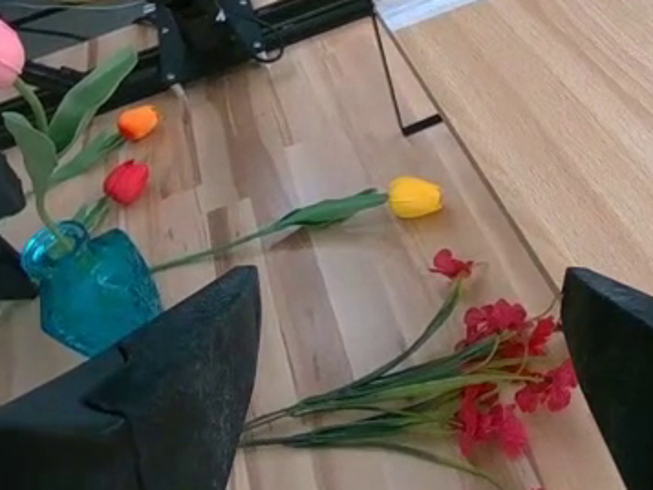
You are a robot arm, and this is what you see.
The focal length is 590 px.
[request] Does hugging the left side of the frame give more or less clearance from the blue vase than hugging the right side?
(A) more
(B) less
[reply] (B) less
[request] Which side, right or left, should the arm veer to avoid clipping the blue vase?
(A) left
(B) right
[reply] (B) right
